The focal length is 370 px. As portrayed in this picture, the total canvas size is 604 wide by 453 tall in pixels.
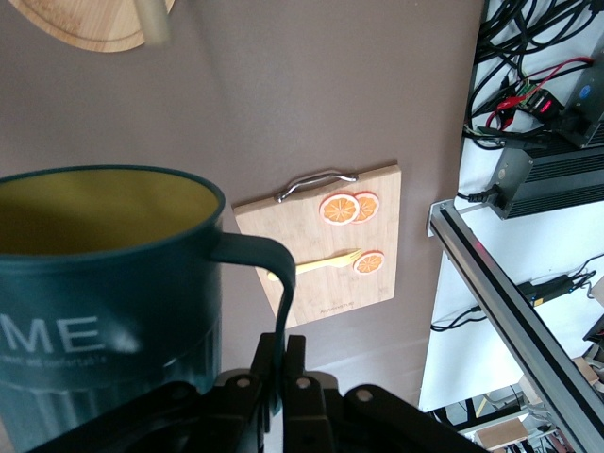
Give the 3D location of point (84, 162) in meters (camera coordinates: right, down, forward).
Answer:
(-0.247, -0.076, 0.407)

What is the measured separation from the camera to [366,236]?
585mm

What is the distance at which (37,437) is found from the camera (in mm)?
118

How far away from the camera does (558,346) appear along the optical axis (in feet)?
1.365

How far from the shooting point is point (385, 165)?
51.1 cm

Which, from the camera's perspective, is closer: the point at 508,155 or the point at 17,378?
the point at 17,378

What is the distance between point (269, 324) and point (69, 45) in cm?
55.8

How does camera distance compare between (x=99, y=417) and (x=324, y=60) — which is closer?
(x=99, y=417)

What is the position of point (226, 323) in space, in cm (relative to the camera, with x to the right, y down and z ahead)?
(-15.0, 17.7, 69.6)

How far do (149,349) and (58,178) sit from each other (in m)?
0.084

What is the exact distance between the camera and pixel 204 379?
6.01 inches

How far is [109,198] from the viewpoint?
0.156 metres

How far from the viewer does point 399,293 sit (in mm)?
766

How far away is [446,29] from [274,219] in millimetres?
307

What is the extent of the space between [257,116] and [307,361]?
659 mm

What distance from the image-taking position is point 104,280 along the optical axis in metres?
0.095

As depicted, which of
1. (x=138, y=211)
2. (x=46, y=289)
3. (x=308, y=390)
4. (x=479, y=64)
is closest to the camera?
(x=46, y=289)

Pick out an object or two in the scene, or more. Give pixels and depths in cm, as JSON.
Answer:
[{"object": "metal rail", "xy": [499, 293], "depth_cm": 47.9}]
